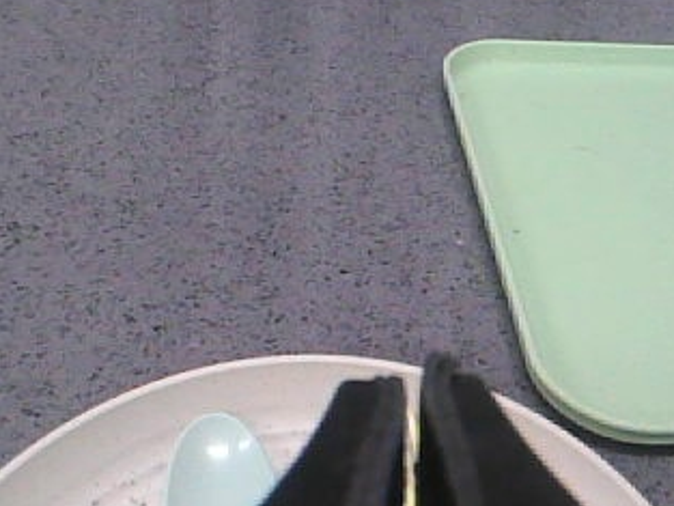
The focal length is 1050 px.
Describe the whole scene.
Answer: A dark grey speckled surface fills much of the view, with a light green tray with rounded corners on the right. At the bottom is part of a round whitish dish with a pale blue, spoon-like object in it. Blurry dark gripper fingers reach in over the dish from the bottom edge.
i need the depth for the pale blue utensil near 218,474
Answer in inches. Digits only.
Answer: 11.9
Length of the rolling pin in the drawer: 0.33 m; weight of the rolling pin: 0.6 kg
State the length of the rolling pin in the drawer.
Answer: 0.33 m
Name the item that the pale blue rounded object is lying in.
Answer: the round whitish dish
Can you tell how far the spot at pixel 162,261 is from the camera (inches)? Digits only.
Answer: 15.7
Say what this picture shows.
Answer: A close view of a speckled grey surface with a green tray and a round whitish dish holding a pale blue rounded utensil, with dark gripper fingers in front.
